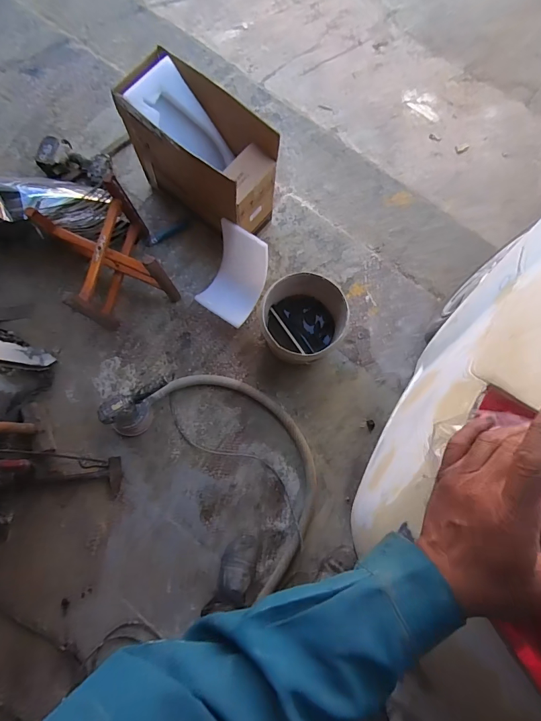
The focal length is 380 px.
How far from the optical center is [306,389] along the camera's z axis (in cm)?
131.3

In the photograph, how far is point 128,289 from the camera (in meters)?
1.360

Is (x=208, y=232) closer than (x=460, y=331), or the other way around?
(x=460, y=331)

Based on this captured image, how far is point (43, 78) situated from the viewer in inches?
60.89

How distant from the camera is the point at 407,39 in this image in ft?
6.097

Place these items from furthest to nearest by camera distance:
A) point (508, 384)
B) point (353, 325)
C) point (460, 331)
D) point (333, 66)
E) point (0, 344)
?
point (333, 66), point (353, 325), point (0, 344), point (460, 331), point (508, 384)

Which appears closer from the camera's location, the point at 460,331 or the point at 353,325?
the point at 460,331

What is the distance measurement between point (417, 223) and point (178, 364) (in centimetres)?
104.1

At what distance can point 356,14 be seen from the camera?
6.089 ft

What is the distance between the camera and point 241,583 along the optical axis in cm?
116.4

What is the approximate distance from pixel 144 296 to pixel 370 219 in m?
0.900

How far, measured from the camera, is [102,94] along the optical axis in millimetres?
1546

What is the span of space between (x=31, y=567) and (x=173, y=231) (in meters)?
1.264

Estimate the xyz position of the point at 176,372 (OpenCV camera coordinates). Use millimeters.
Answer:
(-332, 44, 1324)

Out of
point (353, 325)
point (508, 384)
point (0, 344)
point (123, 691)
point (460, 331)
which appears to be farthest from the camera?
point (353, 325)

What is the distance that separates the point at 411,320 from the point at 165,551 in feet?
3.825

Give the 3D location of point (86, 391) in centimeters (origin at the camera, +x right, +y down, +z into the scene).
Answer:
(-64.4, 10.7, 131.2)

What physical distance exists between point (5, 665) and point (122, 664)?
1.439 meters

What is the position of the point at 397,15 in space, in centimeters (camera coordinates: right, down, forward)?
(64.6, -176.4, 191.8)

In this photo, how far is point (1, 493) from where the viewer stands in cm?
120.4

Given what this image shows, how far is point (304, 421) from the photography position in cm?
130.6

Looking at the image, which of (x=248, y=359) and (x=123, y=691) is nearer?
(x=123, y=691)

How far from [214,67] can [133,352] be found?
4.072 ft
